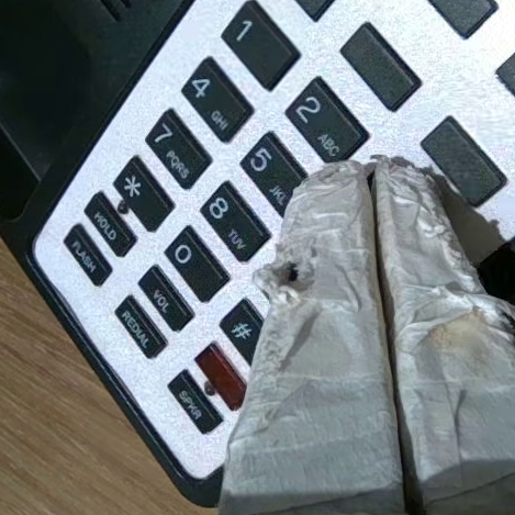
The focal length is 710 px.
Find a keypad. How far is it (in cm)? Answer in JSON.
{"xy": [321, 118], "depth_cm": 12.6}
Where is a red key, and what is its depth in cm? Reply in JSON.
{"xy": [213, 365], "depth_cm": 15.2}
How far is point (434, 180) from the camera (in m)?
0.119
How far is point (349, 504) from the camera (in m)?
0.070
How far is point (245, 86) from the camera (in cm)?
13.3
